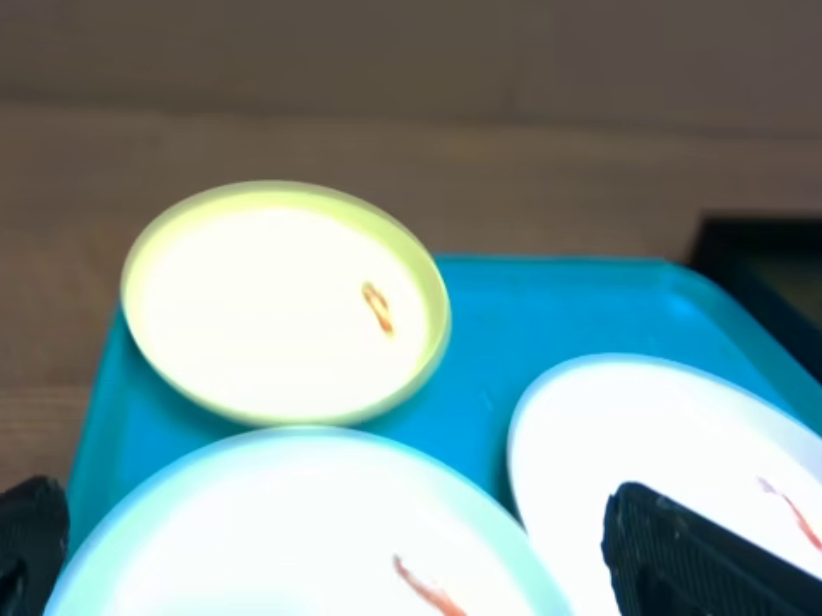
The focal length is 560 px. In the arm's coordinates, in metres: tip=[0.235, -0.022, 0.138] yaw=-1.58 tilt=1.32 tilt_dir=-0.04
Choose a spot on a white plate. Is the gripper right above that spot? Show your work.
White plate: pixel (262, 531)
Where the gripper would land: below the picture
Error right in the picture ≈ -0.014 m
Error up in the picture ≈ 0.065 m
Picture right, in the arm's axes = (cos(yaw), sin(yaw)) = (cos(-1.58), sin(-1.58)) = (-0.009, -1.000)
Picture up, in the arm's axes = (-sin(yaw), cos(yaw)) = (1.000, -0.009)
Move = error right · picture right + error up · picture up = -0.014 · (-0.009, -1.000) + 0.065 · (1.000, -0.009) = (0.065, 0.013) m
New position = tip + move = (0.235, -0.022) + (0.065, 0.013) = (0.300, -0.009) m
Distance to move = √(0.065² + 0.013²) = 0.066 m
Lined up (within 0.02 m)? 0.066 ≥ 0.02, so no
